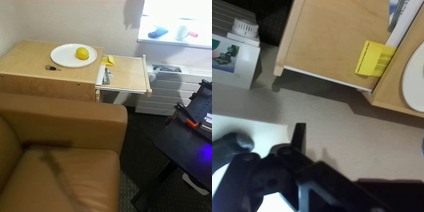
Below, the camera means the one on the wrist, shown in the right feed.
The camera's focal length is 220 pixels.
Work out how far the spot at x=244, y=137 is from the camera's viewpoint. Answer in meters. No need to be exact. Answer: Roughly 0.47 meters.
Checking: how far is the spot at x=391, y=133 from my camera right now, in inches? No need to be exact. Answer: Roughly 32 inches.
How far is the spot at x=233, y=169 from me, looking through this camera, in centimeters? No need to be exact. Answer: Roughly 10 centimeters.
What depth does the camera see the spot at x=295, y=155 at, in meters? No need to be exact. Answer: Roughly 0.11 meters.
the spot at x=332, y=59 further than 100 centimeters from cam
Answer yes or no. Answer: No.
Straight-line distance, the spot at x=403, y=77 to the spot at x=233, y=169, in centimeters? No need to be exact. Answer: Roughly 56 centimeters.
